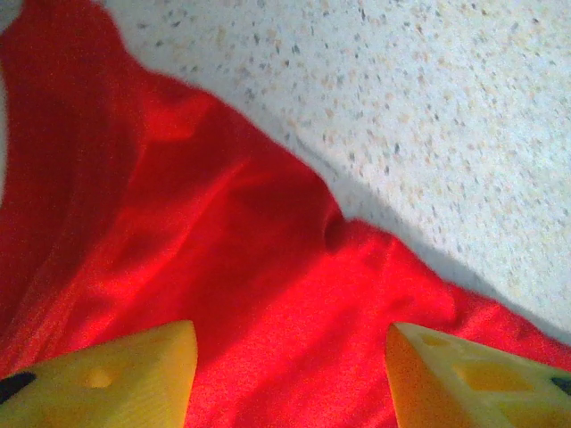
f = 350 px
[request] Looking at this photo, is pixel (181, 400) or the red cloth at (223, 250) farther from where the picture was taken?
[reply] the red cloth at (223, 250)
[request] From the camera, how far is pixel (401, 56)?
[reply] 16.0 centimeters
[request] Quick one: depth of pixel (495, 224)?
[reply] 21.4 centimeters
